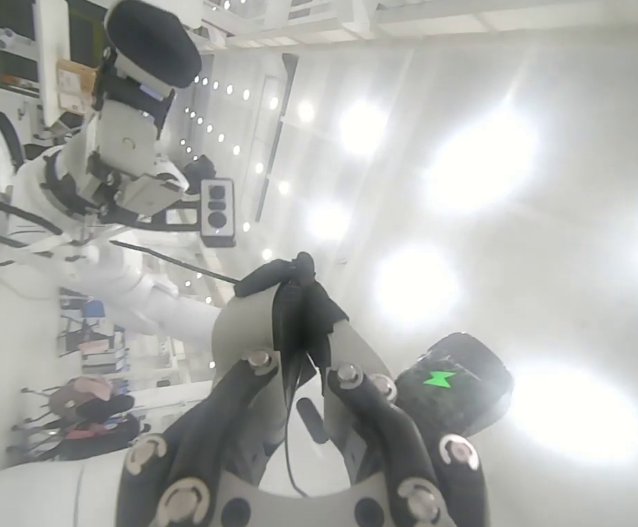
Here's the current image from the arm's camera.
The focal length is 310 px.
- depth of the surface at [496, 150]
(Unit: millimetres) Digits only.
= 3446
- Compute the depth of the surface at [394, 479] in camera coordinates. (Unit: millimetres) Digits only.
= 62
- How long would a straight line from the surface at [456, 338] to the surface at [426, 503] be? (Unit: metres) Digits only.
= 0.621
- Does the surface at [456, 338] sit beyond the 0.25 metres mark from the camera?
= yes
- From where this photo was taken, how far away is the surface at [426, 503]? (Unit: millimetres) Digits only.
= 57
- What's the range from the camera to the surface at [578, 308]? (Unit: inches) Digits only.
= 111.6
